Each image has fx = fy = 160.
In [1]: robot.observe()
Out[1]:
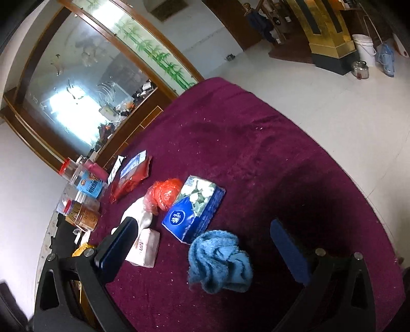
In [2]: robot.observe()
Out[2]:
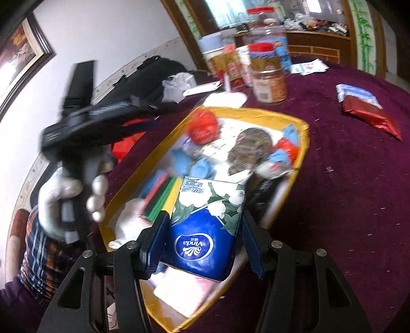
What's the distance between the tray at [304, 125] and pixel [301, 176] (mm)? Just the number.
72
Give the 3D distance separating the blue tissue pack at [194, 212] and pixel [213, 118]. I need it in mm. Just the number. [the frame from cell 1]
210
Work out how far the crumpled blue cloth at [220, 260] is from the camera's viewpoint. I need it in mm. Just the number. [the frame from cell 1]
107
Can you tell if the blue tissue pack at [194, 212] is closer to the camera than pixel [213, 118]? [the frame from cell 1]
Yes
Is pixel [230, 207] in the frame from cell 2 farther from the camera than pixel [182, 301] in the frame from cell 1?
No
